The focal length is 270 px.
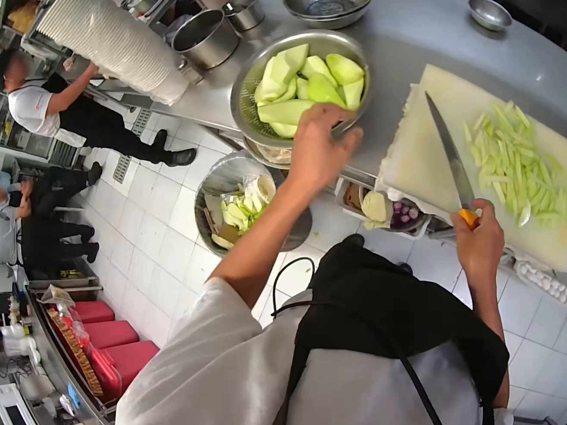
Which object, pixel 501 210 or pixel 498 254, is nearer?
pixel 498 254

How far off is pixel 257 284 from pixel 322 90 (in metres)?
0.387

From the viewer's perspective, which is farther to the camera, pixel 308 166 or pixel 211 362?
pixel 308 166

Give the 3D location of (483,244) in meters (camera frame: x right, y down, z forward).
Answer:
(0.277, 0.041, 0.288)

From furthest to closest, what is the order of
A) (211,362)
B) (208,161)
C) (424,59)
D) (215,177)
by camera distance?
(208,161) → (215,177) → (424,59) → (211,362)

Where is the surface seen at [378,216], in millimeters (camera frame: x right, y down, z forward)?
(362, 12, 962)

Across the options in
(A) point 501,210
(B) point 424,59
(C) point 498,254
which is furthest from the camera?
(B) point 424,59

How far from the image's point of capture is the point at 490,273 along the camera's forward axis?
28.0 centimetres

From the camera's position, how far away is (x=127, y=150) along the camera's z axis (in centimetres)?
149.7

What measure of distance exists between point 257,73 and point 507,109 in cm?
56.9

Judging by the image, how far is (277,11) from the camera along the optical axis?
656 mm

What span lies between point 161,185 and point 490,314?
199.3cm

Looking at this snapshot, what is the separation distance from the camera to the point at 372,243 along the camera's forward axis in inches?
50.03

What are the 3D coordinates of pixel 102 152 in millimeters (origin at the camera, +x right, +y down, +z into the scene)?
(-1922, -655, 2261)

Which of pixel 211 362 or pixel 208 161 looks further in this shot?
pixel 208 161

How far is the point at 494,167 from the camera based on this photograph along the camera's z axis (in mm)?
385

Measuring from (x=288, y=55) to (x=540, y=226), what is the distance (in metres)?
0.642

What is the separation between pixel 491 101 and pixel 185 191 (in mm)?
1745

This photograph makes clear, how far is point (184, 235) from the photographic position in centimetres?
171.0

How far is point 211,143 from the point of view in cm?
180.3

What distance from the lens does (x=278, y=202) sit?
1.131 feet

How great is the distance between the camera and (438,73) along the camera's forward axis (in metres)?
0.440

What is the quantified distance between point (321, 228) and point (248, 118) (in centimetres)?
95.4
